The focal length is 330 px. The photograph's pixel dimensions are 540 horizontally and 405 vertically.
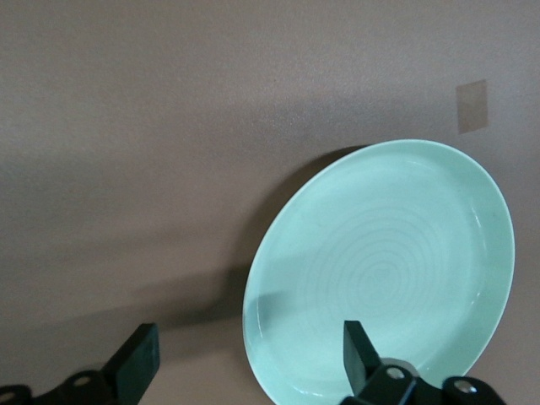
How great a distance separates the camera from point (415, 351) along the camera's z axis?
22.7 cm

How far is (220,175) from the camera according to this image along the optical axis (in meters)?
0.166

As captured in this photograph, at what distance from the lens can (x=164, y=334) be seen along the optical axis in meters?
0.174

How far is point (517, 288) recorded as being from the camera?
249mm

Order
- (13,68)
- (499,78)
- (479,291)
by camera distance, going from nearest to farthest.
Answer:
(13,68) < (499,78) < (479,291)

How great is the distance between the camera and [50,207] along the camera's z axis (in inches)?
5.77

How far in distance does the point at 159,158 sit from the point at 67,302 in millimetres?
83

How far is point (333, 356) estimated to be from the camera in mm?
208

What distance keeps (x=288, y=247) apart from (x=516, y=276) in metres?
0.190

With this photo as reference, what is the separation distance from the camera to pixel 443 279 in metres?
0.222

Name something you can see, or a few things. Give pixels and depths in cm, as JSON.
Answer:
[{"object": "plate", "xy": [379, 278], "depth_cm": 20.6}]

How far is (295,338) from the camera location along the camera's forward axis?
19.7 centimetres

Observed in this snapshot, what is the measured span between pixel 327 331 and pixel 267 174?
0.106 meters

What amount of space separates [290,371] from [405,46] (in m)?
0.202

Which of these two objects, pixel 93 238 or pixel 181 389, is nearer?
pixel 93 238

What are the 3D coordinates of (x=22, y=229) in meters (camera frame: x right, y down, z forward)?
(-0.112, 0.011, 0.145)

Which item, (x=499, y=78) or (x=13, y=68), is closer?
(x=13, y=68)

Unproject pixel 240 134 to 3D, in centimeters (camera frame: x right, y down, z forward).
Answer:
(-1.6, -3.6, 16.5)
